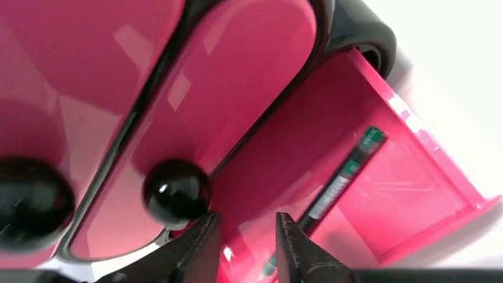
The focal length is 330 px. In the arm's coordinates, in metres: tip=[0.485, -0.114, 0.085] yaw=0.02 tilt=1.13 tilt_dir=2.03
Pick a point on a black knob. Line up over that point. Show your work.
Black knob: pixel (37, 202)
Where the gripper would land: (309, 216)
Error right in the picture ≈ -0.008 m
Error up in the picture ≈ 0.007 m
Picture right, in the arm's axes = (cos(yaw), sin(yaw)) = (cos(0.02), sin(0.02)) = (1.000, 0.020)
Picture up, in the arm's axes = (-sin(yaw), cos(yaw)) = (-0.020, 1.000)
Move = error right × picture right + error up × picture up = -0.008 × (1.000, 0.020) + 0.007 × (-0.020, 1.000) = (-0.008, 0.007) m
Goal = tip + move = (0.485, -0.114) + (-0.008, 0.007) = (0.477, -0.107) m
Distance to move = √((-0.008)² + 0.007²) = 0.011 m
Lined up to begin with (within 0.02 m)? 0.011 < 0.02, so yes
